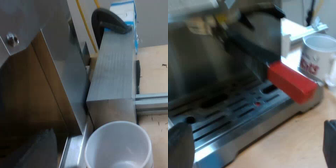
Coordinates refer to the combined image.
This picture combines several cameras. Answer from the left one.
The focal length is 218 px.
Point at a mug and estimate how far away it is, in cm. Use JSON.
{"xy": [101, 143], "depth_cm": 29.7}
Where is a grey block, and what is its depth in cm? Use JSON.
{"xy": [113, 64], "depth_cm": 43.7}
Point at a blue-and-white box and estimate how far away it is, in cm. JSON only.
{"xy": [124, 10], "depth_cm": 63.6}
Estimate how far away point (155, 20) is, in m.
1.031
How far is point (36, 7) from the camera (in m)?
0.227
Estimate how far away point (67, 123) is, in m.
0.334
